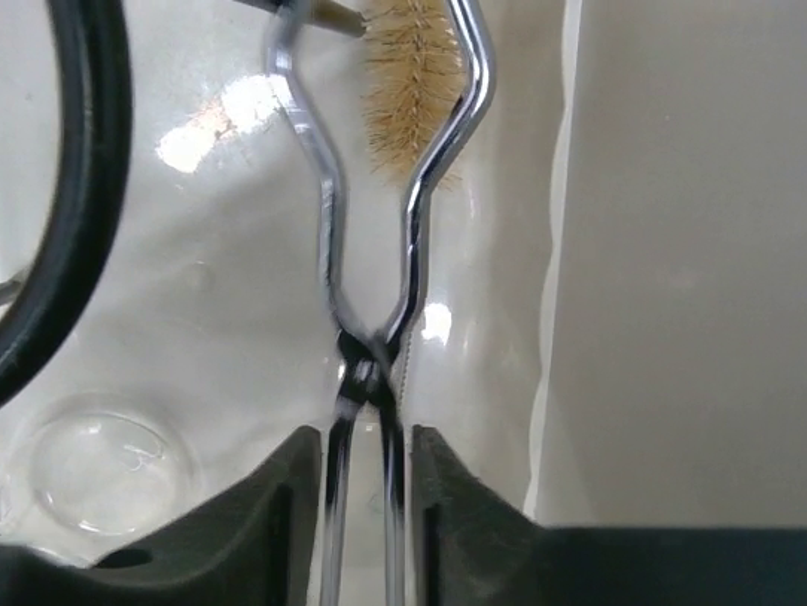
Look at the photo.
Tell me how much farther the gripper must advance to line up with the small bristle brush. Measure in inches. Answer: 3.0
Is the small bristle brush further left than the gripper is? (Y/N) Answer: N.
